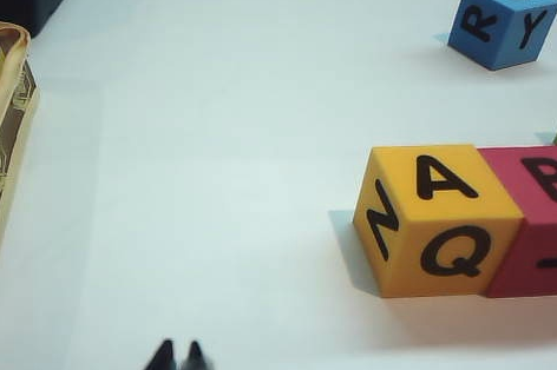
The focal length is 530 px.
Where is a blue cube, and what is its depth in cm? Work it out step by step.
Location: (503, 17)
Endpoints: (460, 5), (542, 42)
Size in the image = sqrt((542 - 460)^2 + (42 - 5)^2) = 90 px
Actual size: about 7.0 cm
Distance from the camera = focal length * actual size / size in the image = 530 * 7.0 / 90 = 41.2 cm
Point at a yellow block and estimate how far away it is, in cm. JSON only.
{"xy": [438, 219], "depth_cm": 21.9}
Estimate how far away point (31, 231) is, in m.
0.272
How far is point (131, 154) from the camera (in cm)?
32.3
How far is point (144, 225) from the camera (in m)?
0.278
